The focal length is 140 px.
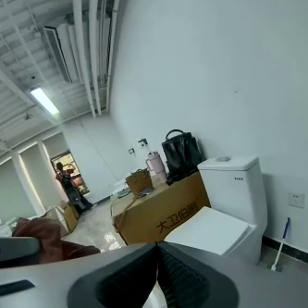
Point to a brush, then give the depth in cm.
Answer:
[281, 246], 51.2 cm

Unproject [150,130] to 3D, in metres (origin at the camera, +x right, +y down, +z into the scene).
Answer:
(-0.051, -0.329, 1.911)

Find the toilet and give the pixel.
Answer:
(229, 208)

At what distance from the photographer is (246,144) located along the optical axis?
70.4cm

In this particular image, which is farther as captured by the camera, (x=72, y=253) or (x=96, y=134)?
(x=96, y=134)

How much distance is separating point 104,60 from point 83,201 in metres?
3.53

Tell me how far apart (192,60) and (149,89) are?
2.434 feet

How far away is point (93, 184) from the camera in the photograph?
150.84 inches

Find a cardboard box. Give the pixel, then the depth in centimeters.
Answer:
(162,208), 87.8 centimeters

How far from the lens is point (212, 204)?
0.84 metres

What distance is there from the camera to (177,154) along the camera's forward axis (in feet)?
3.29

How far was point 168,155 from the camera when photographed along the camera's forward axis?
1074 mm

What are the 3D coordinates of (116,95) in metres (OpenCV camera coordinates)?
(-0.783, -1.236, 2.799)

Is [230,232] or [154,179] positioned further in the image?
[154,179]

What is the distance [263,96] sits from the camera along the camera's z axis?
0.53 m

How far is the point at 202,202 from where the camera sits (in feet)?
3.20

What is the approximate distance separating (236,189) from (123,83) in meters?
2.23

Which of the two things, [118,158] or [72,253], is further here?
[118,158]

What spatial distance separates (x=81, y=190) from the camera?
376.9 cm

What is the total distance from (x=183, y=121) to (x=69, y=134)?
3815 millimetres
